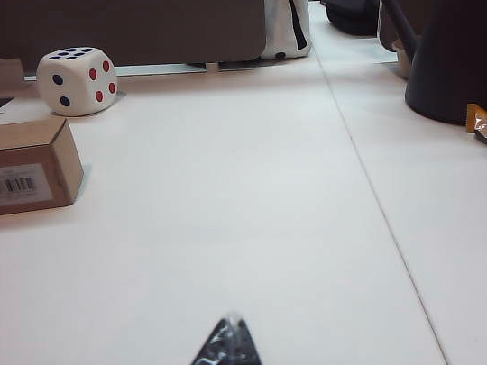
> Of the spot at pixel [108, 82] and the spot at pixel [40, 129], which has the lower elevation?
The one that's lower is the spot at pixel [108, 82].
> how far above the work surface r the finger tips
The tool tip's height over the work surface is 146 millimetres.
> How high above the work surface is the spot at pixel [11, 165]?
The spot at pixel [11, 165] is 49 millimetres above the work surface.
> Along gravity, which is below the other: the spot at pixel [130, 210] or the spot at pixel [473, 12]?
Of the spot at pixel [130, 210] and the spot at pixel [473, 12], the spot at pixel [130, 210] is lower.
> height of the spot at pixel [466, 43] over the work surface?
Relative to the work surface, the height of the spot at pixel [466, 43] is 98 millimetres.
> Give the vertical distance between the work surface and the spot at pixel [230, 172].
Measured up from the work surface, the spot at pixel [230, 172] is at 0 millimetres.
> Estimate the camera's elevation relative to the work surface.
The camera is 226 millimetres above the work surface.
